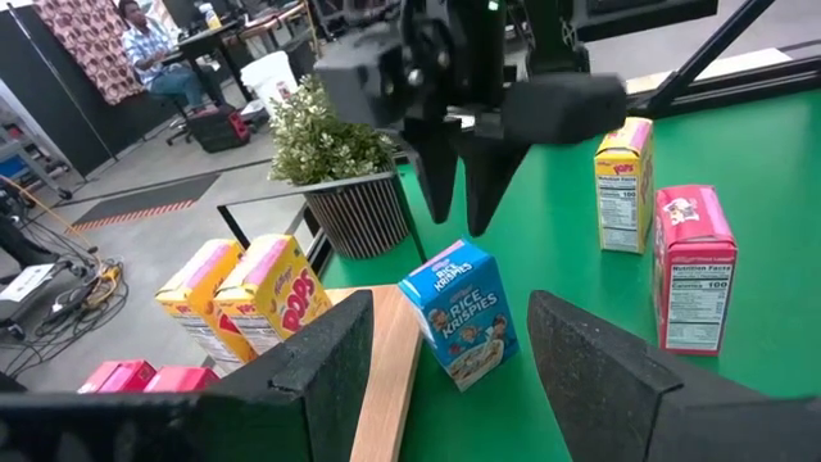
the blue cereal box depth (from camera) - 339 millimetres
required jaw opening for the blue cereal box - 77 millimetres
